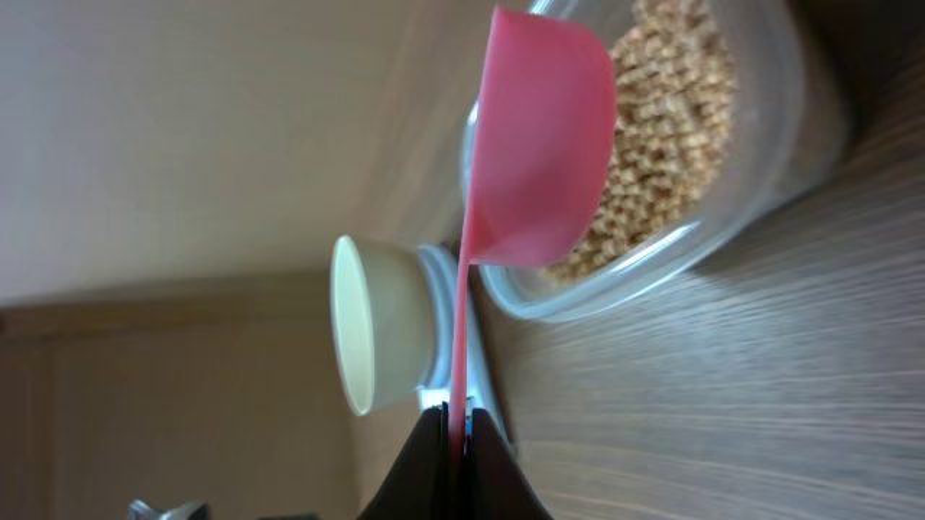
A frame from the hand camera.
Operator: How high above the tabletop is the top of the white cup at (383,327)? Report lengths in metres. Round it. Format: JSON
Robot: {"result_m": 0.10}
